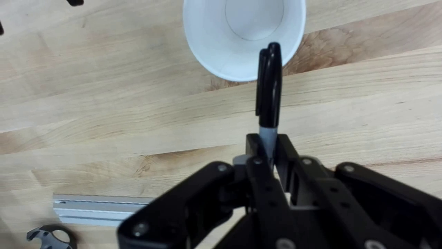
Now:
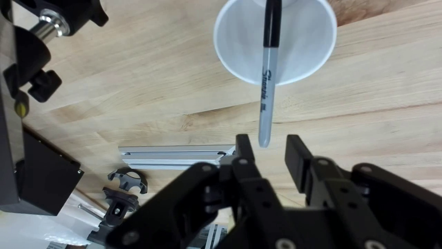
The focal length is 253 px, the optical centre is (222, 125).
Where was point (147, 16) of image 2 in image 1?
[125, 38]
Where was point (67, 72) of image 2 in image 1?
[20, 90]
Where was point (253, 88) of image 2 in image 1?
[222, 129]
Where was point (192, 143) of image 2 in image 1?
[144, 194]
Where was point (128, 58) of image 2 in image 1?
[94, 81]
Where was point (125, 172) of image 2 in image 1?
[52, 229]
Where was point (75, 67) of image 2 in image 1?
[31, 85]
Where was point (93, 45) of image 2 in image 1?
[59, 62]
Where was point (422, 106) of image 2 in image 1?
[386, 165]
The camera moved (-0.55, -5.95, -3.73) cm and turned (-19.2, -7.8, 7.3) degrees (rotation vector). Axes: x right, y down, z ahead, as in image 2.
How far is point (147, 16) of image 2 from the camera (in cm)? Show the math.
Same point in image 1: (125, 38)
Lens distortion: small
Corrected for the turn = (125, 38) rotated by (19.2, 7.8, -7.3) degrees = (132, -52)
Disparity in y = -52 − 16 = -68 px
Pixels from centre = -52 − 125 = -177 px
Depth = (focal length × move down − pixels from centre × move ahead) / disparity = (253 × (-5.95) − (-177) × (-3.73)) / (-68) = (-1505.35 − 660.21) / (-68) = -2165.56 / (-68) = 31.8 cm
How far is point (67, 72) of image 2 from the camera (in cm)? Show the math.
Same point in image 1: (20, 90)
Lens distortion: small
Corrected for the turn = (20, 90) rotated by (19.2, 7.8, -7.3) degrees = (49, 29)
Disparity in y = 29 − 72 = -43 px
Pixels from centre = 29 − 125 = -96 px
Depth = (focal length × move down − pixels from centre × move ahead) / disparity = (253 × (-5.95) − (-96) × (-3.73)) / (-43) = (-1505.35 − 358.08) / (-43) = -1863.43 / (-43) = 43.3 cm
